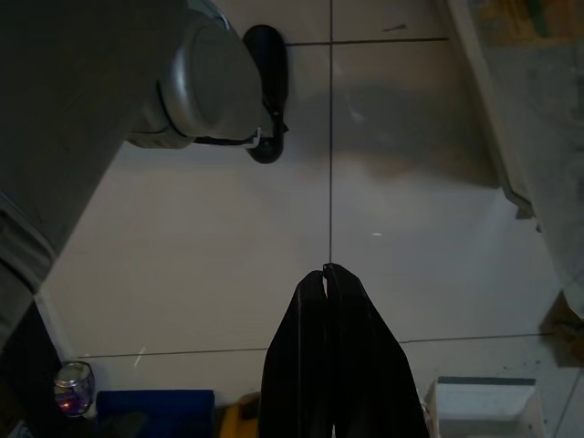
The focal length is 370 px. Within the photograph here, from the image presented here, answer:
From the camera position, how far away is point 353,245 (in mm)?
635

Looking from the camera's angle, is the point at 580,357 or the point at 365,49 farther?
the point at 580,357

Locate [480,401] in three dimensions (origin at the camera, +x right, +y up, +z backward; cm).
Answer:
(40.7, -40.2, -78.8)

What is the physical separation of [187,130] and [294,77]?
0.329 meters

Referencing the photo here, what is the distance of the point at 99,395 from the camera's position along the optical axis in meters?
0.804

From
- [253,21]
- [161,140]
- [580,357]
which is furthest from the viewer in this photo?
[580,357]

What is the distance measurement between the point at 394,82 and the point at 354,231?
0.243 metres

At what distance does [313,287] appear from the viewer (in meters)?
0.091

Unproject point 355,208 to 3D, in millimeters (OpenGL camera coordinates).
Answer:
(106, 11, -610)

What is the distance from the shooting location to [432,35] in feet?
1.675

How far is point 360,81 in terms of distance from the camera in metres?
0.533

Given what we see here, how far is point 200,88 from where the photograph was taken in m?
0.238

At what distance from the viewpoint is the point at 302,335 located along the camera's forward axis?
0.250 ft

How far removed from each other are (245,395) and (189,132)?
28.37 inches

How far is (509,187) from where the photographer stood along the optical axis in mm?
536

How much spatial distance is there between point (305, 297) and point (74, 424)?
100.4 centimetres

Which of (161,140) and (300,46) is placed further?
(300,46)

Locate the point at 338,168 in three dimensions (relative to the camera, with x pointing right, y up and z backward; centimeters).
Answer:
(7.5, 7.4, -58.4)

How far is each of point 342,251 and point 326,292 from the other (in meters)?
0.561

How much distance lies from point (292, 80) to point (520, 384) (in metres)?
0.793

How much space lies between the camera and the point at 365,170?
0.584 m

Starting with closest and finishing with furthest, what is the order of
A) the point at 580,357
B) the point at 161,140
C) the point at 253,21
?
1. the point at 161,140
2. the point at 253,21
3. the point at 580,357

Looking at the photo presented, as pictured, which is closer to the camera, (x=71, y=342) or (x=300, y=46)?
(x=300, y=46)
